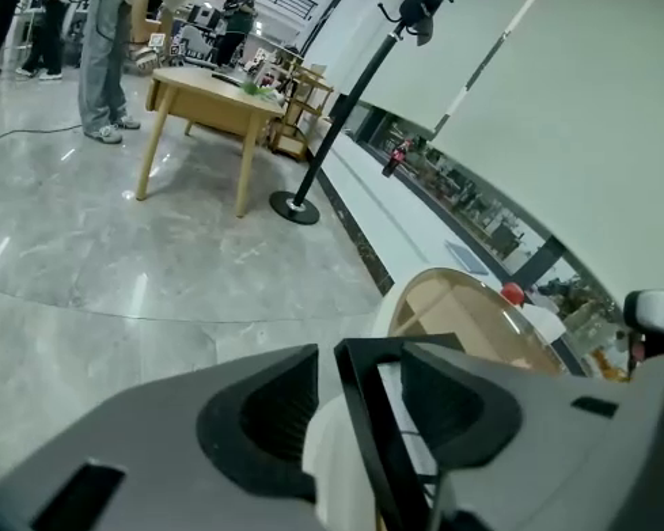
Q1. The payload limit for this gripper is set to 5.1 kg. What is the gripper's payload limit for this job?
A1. 5.1 kg

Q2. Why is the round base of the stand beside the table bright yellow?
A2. The round base of that stand is black, not bright yellow.

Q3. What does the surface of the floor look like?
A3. The floor is shiny grey with a marble-like pattern of pale veins.

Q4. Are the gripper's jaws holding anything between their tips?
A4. No, there is a gap between the jaw tips with nothing gripped in it.

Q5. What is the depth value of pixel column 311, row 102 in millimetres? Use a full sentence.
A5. The camera sees pixel column 311, row 102 at a depth of 2149 mm.

